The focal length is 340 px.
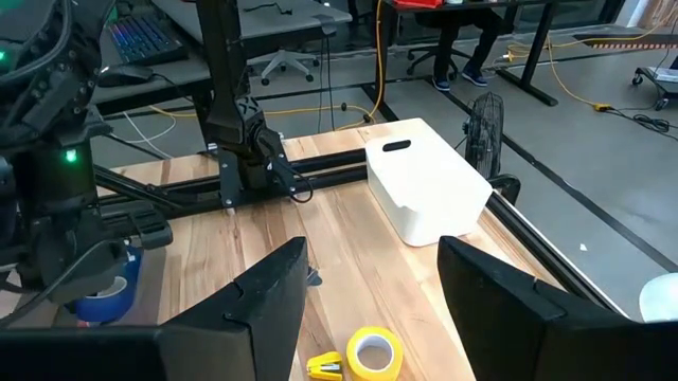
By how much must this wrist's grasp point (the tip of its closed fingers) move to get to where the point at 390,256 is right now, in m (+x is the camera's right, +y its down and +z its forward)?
(0.055, 0.078, 0.389)

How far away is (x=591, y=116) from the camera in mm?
2561

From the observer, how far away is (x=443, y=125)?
7.986ft

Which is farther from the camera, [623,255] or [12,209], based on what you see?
[623,255]

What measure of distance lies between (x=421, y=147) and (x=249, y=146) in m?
0.30

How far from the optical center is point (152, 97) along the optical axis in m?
0.83

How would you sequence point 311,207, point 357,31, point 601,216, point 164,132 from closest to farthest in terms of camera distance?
point 311,207 → point 601,216 → point 164,132 → point 357,31

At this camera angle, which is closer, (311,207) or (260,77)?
(311,207)

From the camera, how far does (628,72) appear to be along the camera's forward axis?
125.95 inches

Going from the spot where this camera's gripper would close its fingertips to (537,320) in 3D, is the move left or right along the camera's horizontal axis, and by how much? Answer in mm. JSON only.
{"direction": "right", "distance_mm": 24}

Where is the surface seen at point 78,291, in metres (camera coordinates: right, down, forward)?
(-0.238, 0.091, 0.303)

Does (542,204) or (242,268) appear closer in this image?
(242,268)

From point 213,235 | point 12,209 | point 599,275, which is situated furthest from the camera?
point 599,275

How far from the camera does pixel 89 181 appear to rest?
1.023 ft

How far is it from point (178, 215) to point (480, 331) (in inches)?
22.02

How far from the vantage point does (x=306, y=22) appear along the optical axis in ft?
3.15

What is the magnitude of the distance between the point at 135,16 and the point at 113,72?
50.3cm

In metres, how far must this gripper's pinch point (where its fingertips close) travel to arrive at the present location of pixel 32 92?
0.30

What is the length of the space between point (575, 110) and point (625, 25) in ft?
8.88

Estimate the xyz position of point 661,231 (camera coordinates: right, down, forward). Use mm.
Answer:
(1562, 205, 1677)

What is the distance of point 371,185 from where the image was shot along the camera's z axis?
0.60m

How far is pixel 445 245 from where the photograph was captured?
10.1cm

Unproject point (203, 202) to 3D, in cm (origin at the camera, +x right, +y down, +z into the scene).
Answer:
(-23.1, 2.1, 55.7)

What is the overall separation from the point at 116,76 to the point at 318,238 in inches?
25.66

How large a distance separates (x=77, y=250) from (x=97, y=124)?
11.5 centimetres

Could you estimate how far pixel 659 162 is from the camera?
6.937ft

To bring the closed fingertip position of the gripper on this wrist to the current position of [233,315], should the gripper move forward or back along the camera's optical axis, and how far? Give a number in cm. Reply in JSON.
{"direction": "back", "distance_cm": 4.9}
